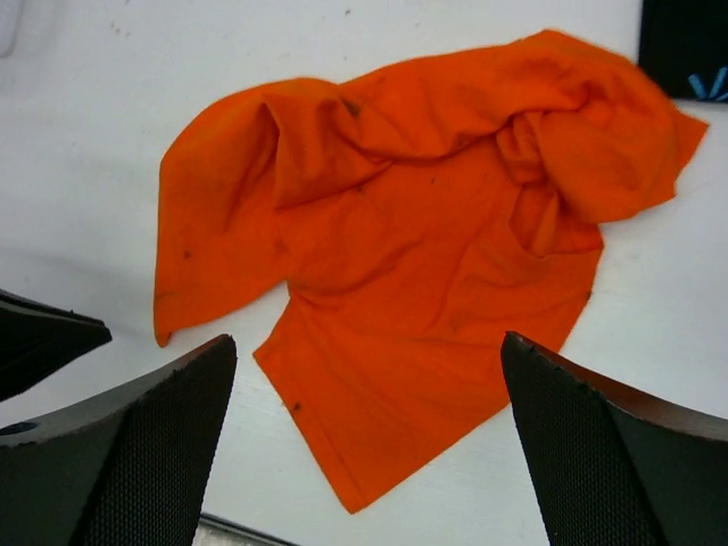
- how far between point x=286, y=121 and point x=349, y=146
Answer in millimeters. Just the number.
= 61
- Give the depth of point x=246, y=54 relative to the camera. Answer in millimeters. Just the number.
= 447
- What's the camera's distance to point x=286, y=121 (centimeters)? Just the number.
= 35.2
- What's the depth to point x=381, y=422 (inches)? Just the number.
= 15.0
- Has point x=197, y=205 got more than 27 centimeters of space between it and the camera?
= yes
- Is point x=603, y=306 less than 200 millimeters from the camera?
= no
